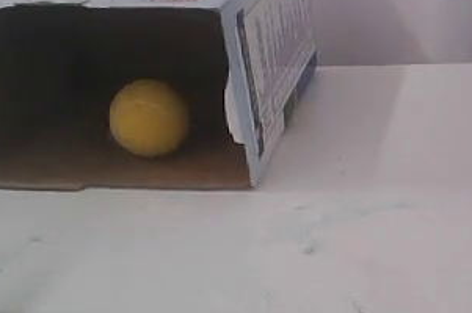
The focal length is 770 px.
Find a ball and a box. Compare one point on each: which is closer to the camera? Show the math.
Ball: pixel (149, 113), depth ≈ 58.5 cm
Box: pixel (24, 50), depth ≈ 66.1 cm
Comparison: 58.5 < 66.1
Closer to the camera: ball
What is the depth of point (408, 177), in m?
0.547
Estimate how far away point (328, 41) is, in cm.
83.1
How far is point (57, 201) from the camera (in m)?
0.568
